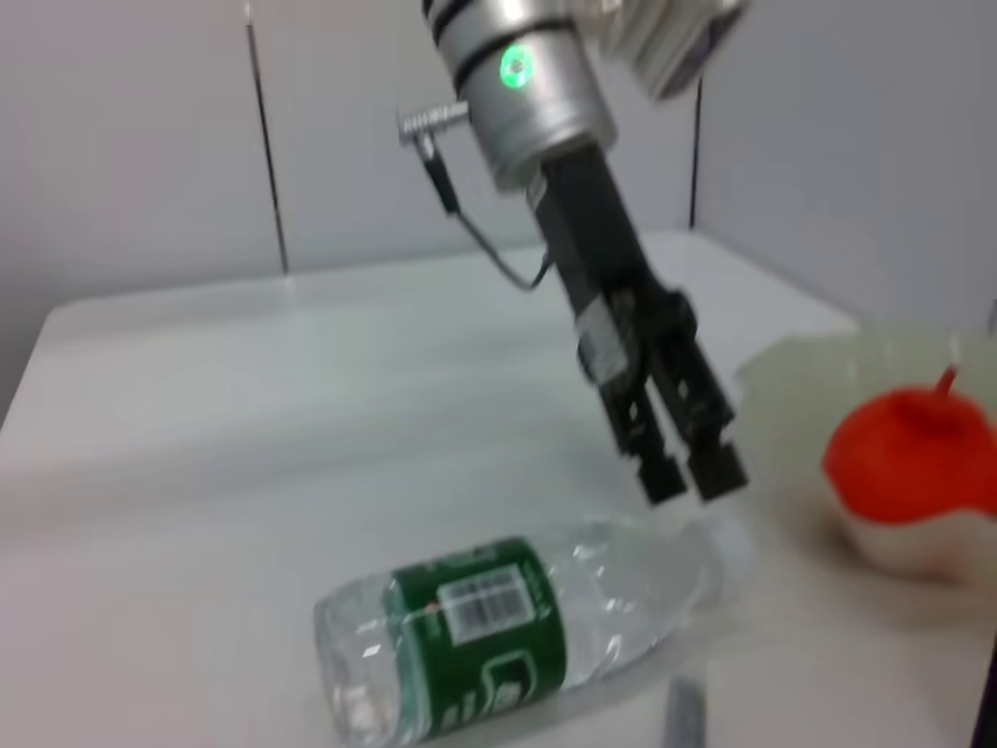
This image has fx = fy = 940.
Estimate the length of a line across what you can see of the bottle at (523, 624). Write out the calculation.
True size ≈ 17.5 cm
Endpoints: (323, 678), (751, 563)
Size in the image = sqrt((751 - 323)^2 + (678 - 563)^2) = 443 px
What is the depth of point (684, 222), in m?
0.96
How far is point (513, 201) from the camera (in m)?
0.90
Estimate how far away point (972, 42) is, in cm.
57.3
